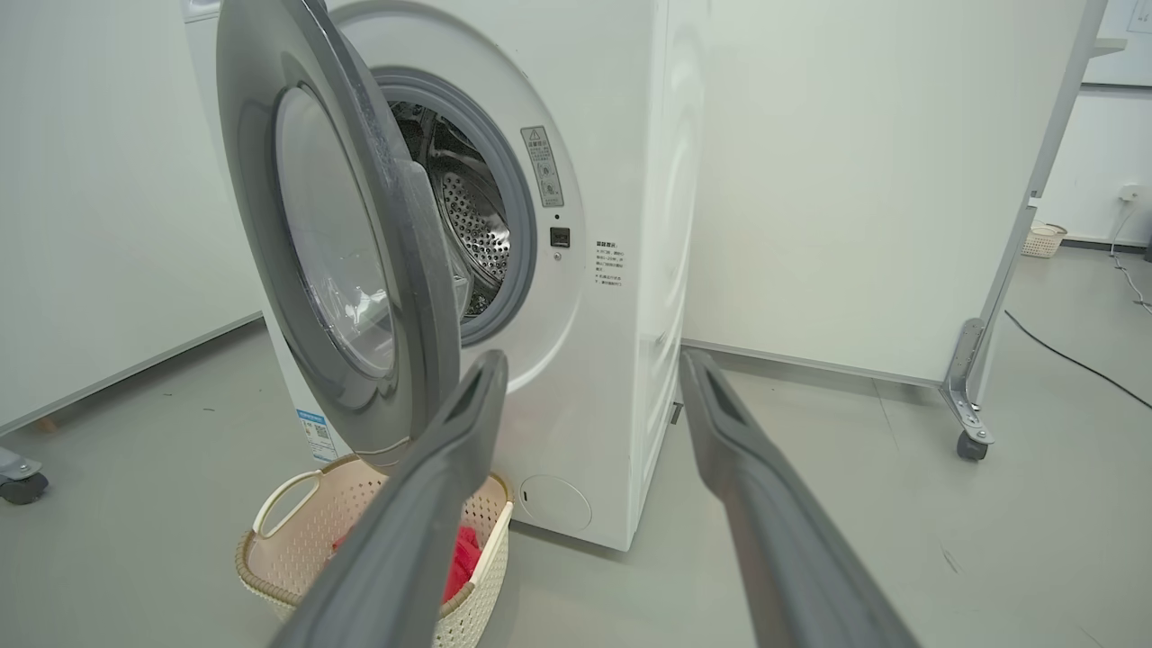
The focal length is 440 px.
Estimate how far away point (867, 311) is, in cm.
89.7
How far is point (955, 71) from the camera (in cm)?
70.8
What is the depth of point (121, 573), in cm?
57.7
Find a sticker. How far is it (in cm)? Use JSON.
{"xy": [534, 133], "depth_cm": 41.7}
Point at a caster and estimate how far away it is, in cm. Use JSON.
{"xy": [969, 448], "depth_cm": 76.4}
